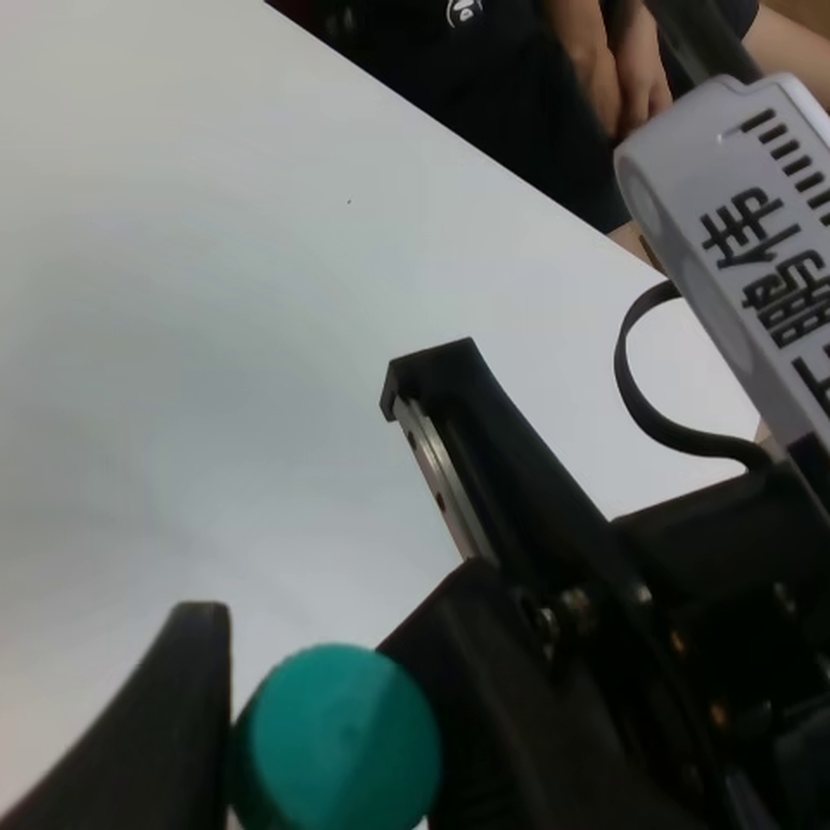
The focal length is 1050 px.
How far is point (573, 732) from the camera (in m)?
0.092
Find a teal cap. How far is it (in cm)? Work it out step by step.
Position in the image: (336, 751)
Edges: (234, 737), (438, 737)
Size in pixels = 438 - 234 = 204 px
True size ≈ 1.9 cm
Distance = focal length · true size / size in pixels = 1050 · 1.9 / 204 = 9.8 cm
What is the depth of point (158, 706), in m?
0.096
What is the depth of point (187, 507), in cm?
40.7
